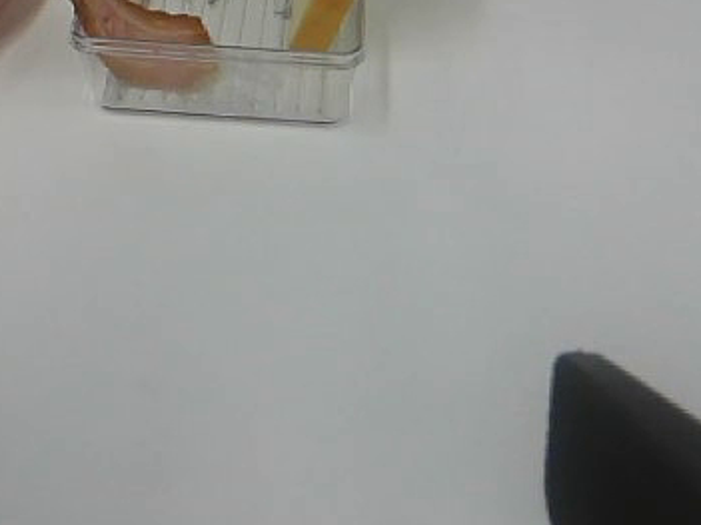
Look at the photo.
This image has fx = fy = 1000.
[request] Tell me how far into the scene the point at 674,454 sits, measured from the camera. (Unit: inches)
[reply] roughly 3.9 inches
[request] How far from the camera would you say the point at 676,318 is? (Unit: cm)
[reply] roughly 42.5 centimetres
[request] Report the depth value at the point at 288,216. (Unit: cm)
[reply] roughly 44.1 centimetres
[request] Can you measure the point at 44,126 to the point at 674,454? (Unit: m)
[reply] roughly 0.411 metres
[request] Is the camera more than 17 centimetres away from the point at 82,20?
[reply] yep
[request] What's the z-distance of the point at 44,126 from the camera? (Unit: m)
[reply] roughly 0.461 metres
